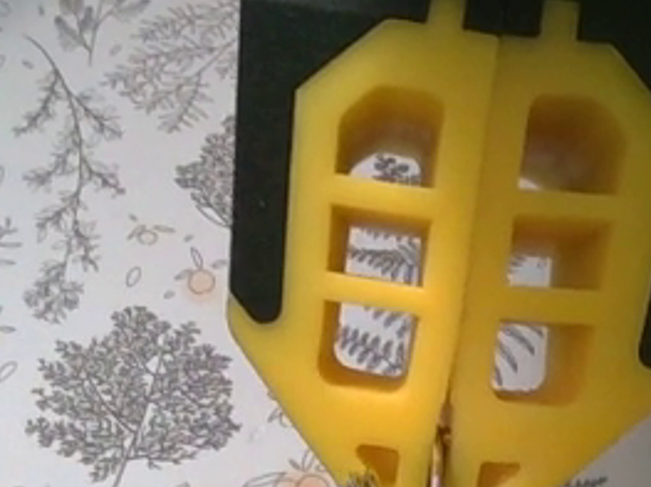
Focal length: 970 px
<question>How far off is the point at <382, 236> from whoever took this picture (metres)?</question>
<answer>0.107 metres.</answer>
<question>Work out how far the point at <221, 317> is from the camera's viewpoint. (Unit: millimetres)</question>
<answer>321 millimetres.</answer>
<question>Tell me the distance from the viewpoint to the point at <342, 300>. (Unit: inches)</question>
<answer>4.1 inches.</answer>
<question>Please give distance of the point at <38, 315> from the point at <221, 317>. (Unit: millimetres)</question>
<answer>58 millimetres.</answer>
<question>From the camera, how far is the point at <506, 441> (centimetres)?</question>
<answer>10.7 centimetres.</answer>
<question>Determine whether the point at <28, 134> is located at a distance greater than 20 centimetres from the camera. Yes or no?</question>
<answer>Yes.</answer>
